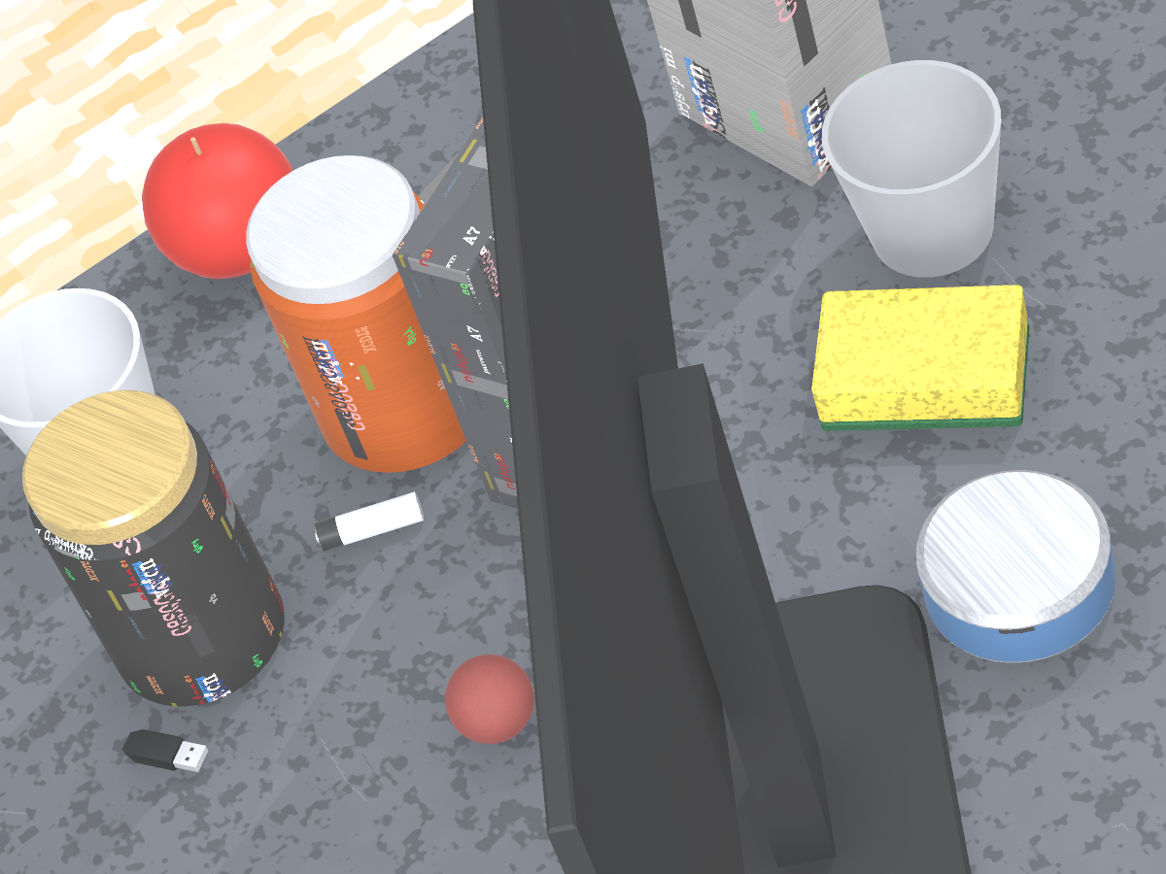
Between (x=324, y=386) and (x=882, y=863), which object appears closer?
(x=882, y=863)

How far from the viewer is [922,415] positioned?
155.6 cm

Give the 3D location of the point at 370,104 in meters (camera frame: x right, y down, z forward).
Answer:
(-0.112, -0.175, 1.774)

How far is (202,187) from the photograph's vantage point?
166.5cm

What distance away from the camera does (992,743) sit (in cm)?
145.3

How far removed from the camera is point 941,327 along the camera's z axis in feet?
5.113

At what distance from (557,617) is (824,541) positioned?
0.634 meters

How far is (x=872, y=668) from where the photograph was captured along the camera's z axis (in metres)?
1.478

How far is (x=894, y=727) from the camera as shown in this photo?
1.457 metres

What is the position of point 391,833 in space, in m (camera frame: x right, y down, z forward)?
(-0.085, 0.176, 1.492)

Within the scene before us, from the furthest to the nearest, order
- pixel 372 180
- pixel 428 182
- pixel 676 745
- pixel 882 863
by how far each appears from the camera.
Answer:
1. pixel 428 182
2. pixel 372 180
3. pixel 882 863
4. pixel 676 745

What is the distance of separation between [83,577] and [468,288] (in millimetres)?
214

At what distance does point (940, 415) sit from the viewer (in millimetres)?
1554

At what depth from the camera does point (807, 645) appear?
1493 millimetres

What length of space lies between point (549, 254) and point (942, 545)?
1.501 feet

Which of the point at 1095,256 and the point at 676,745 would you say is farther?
the point at 1095,256

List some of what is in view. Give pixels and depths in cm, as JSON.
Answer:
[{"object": "battery", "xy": [368, 521], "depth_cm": 158.6}, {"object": "cup", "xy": [917, 149], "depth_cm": 163.6}]

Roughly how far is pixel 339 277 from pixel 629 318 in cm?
25.9
